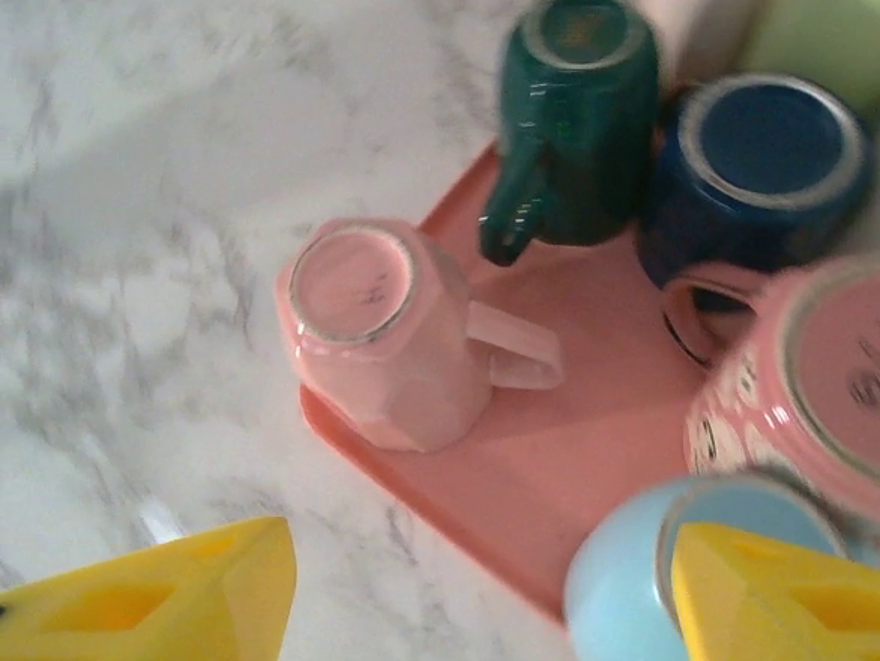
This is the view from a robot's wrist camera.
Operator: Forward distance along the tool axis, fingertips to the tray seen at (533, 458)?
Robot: Approximately 16 cm.
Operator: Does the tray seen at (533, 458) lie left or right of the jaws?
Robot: Right.
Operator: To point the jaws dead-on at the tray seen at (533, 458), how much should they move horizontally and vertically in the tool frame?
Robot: 2 cm to the right; 11 cm down.
